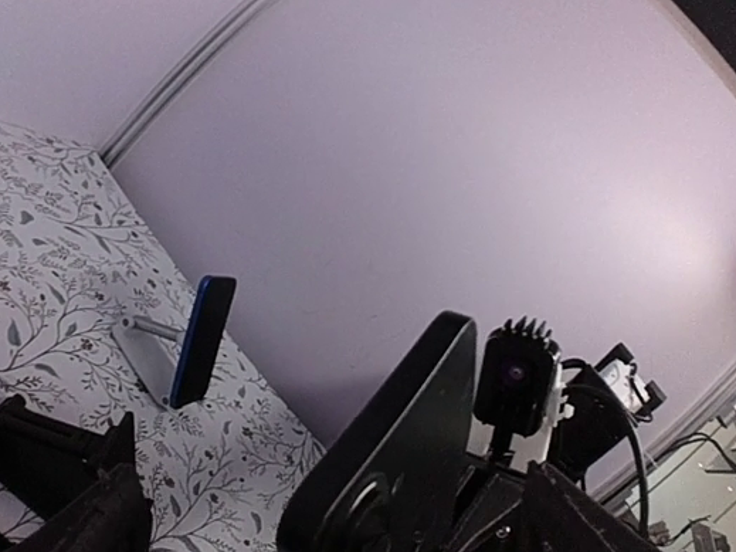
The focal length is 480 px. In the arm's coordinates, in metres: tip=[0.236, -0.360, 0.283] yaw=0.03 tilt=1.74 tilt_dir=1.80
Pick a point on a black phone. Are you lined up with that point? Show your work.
Black phone: at (216, 290)
Going straight down, the gripper lands at: (334, 495)
Offset right in the picture ≈ -0.039 m
Offset up in the picture ≈ 0.390 m
Picture right, in the arm's axes = (cos(yaw), sin(yaw)) = (cos(0.03), sin(0.03)) = (1.000, 0.030)
Picture up, in the arm's axes = (-sin(yaw), cos(yaw)) = (-0.030, 1.000)
Move = offset right × picture right + offset up × picture up = -0.039 × (1.000, 0.030) + 0.390 × (-0.030, 1.000) = (-0.051, 0.389) m
Target = tip + move = (0.236, -0.360) + (-0.051, 0.389) = (0.185, 0.029) m
Distance to move = √((-0.051)² + 0.389²) = 0.392 m
Lined up (within 0.02 m)? 0.392 ≥ 0.02, so no
